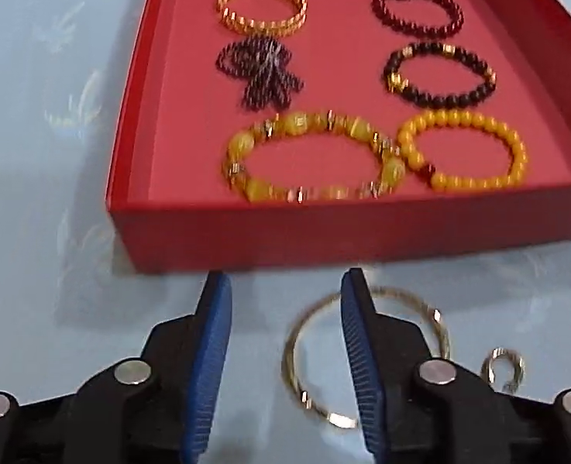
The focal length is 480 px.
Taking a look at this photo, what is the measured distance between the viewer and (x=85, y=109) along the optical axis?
0.741 ft

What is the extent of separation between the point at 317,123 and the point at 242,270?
0.08 meters

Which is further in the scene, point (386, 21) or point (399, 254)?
point (386, 21)

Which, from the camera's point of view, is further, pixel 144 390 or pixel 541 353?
pixel 541 353

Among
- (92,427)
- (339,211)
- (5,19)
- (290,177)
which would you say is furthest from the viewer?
(5,19)

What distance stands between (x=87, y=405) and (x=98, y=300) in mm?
113

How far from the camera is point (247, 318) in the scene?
0.18 m

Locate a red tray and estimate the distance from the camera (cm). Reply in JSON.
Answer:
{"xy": [362, 232], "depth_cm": 16.5}

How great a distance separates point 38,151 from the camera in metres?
0.21

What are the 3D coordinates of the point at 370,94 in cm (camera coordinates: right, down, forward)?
(4.6, -7.2, 24.3)

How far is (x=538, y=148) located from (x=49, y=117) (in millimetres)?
262

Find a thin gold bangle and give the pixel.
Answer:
(315, 379)

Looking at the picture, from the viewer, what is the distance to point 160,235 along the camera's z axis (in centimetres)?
15.5

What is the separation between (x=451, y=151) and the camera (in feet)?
0.73

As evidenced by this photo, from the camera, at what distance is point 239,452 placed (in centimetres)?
15.2

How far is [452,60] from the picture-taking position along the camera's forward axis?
0.26 metres

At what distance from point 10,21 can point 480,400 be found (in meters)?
0.34

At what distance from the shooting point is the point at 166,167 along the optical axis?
0.685 feet

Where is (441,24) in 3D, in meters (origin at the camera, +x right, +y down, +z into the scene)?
(0.106, -0.136, 0.285)
